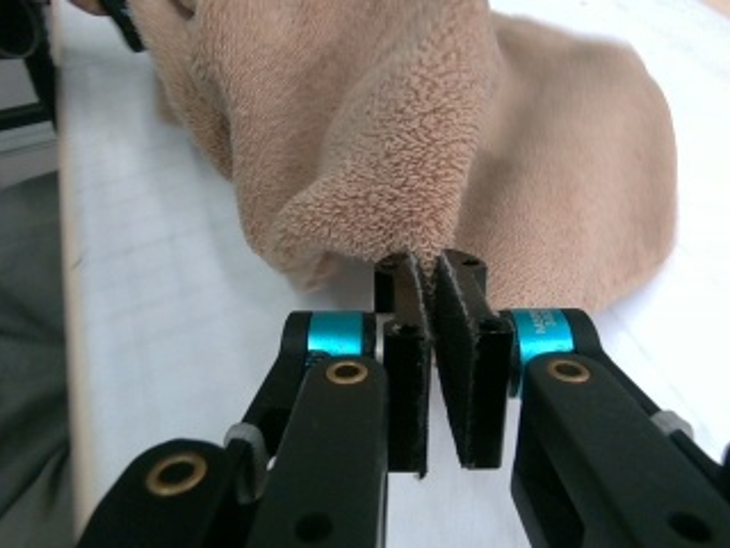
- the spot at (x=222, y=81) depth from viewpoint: 7.5 in
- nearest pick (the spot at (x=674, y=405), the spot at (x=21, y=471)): the spot at (x=674, y=405)
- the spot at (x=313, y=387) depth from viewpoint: 2.7 in
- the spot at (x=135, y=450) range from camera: 8.1 in
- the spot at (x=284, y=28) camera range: 7.6 in
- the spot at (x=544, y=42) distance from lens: 12.6 in
